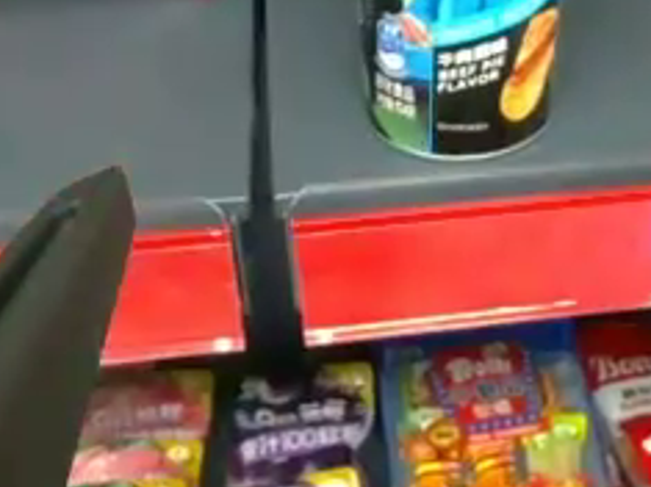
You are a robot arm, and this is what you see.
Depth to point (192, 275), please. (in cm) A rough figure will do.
28 cm
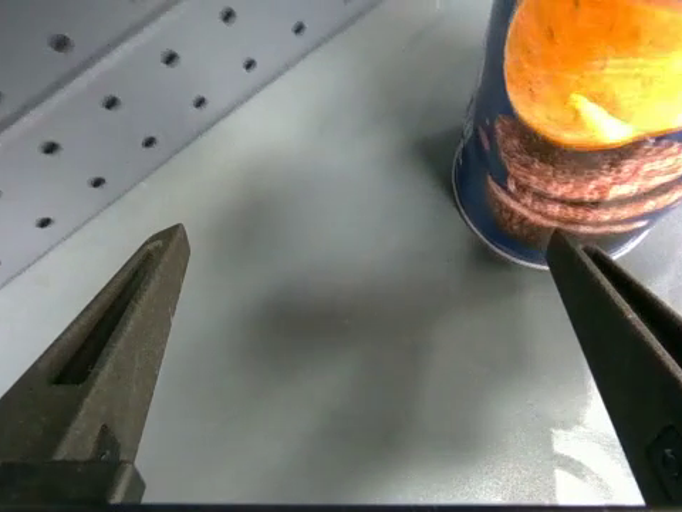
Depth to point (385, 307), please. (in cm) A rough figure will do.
16 cm
